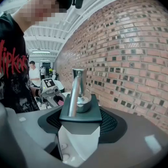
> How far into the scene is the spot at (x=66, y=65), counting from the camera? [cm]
approx. 165.9 cm
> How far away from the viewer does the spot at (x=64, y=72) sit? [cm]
approx. 184.9 cm
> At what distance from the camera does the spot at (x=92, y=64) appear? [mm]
approx. 690 mm
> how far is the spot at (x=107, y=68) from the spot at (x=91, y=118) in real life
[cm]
approx. 56.4 cm
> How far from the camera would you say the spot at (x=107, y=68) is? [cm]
approx. 52.5 cm
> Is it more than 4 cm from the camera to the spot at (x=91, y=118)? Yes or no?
yes
